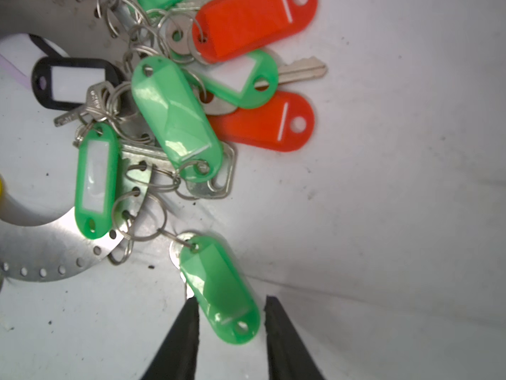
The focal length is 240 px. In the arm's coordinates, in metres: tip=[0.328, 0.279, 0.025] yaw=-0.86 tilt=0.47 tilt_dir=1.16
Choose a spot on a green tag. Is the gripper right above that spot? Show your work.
Green tag: pixel (211, 270)
Where the gripper would land: (230, 303)
Gap right in the image ≈ -0.009 m
Gap up in the image ≈ 0.012 m
Image right, in the arm's axes = (cos(yaw), sin(yaw)) = (cos(-0.86), sin(-0.86)) = (0.652, -0.758)
Image up, in the arm's axes = (-sin(yaw), cos(yaw)) = (0.758, 0.652)
Move = gap right × image right + gap up × image up = -0.009 × (0.652, -0.758) + 0.012 × (0.758, 0.652) = (0.003, 0.015) m
Goal = tip + move = (0.328, 0.279) + (0.003, 0.015) = (0.331, 0.294) m
Distance to move = √(0.003² + 0.015²) = 0.015 m
Lined up (within 0.02 m)? 0.015 < 0.02, so yes
